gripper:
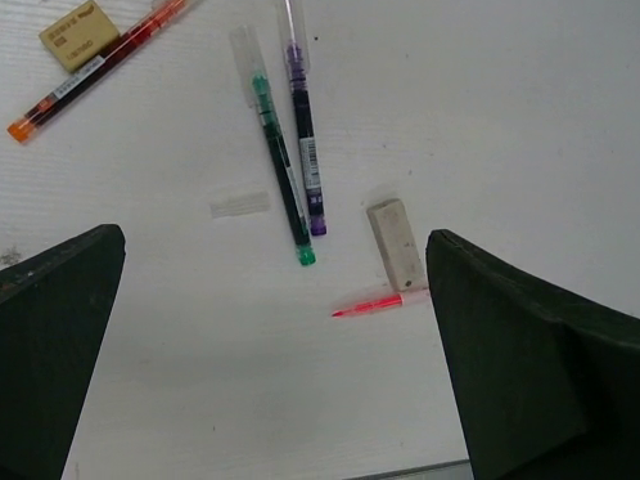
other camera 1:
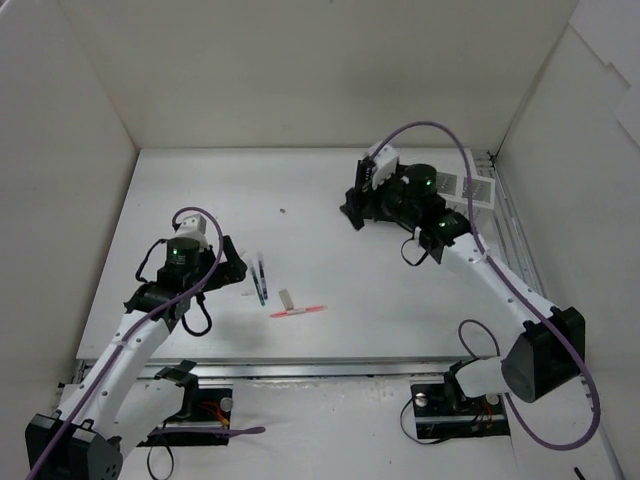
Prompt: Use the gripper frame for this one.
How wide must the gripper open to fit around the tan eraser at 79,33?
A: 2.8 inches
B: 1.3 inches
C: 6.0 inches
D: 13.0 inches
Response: B

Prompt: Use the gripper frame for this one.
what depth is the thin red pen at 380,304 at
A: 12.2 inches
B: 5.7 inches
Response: A

